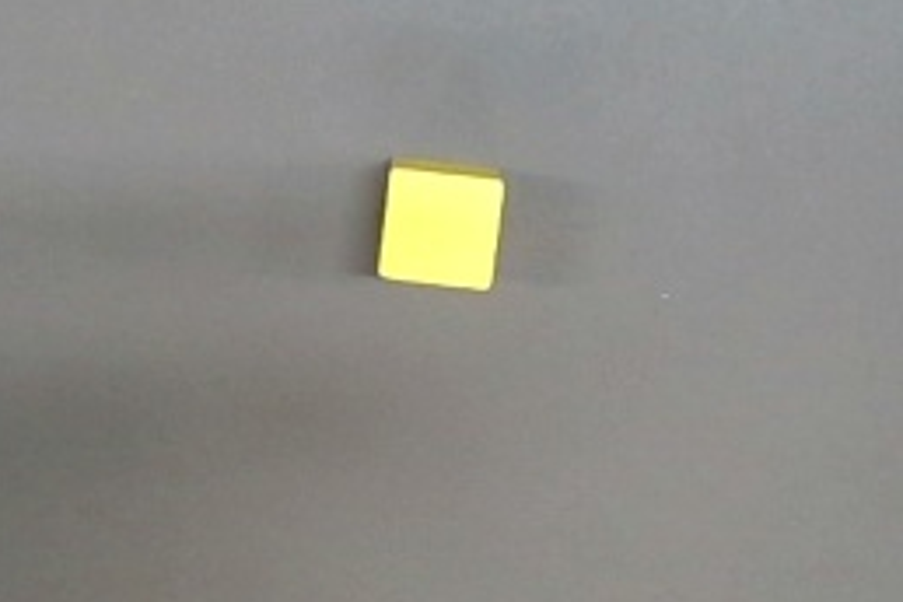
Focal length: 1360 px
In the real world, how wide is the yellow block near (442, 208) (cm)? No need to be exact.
approx. 5 centimeters
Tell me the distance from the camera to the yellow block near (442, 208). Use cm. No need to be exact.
approx. 59 centimeters
